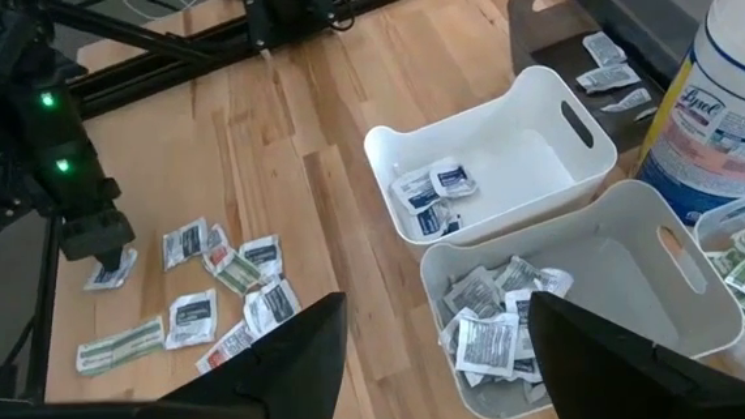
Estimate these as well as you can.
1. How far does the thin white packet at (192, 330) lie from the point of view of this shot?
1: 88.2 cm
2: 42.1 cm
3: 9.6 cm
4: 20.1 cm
2
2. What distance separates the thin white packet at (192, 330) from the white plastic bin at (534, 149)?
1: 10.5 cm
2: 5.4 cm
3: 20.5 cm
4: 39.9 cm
4
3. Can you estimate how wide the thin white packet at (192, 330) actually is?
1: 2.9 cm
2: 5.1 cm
2
